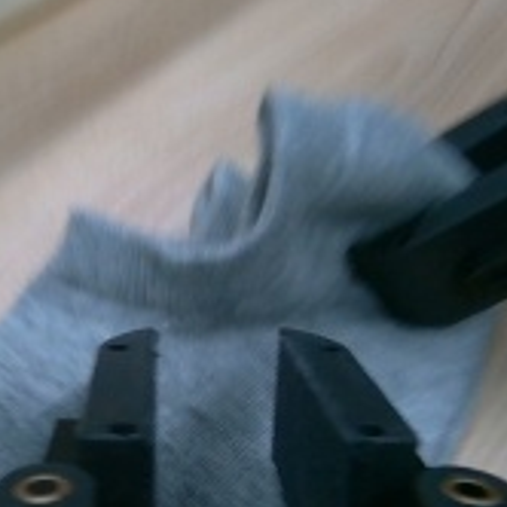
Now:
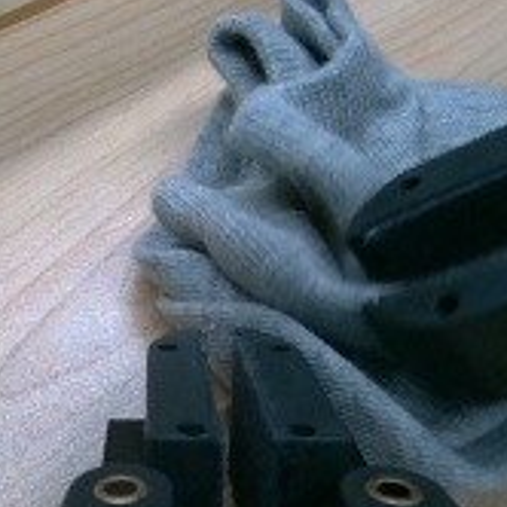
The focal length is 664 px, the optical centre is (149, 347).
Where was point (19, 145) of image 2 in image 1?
out of view
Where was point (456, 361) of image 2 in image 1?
moved
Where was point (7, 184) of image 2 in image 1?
out of view
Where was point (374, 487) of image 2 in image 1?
on the gripper
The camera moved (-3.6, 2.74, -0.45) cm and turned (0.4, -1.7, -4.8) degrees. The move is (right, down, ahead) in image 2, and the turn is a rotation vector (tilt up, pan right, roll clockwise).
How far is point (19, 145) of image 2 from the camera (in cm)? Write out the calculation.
Same point in image 1: out of view, so can't triangulate
Depth ~ 14.7 cm
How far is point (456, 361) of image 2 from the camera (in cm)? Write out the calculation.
Same point in image 1: it moved, so can't triangulate
Depth ~ 8.4 cm
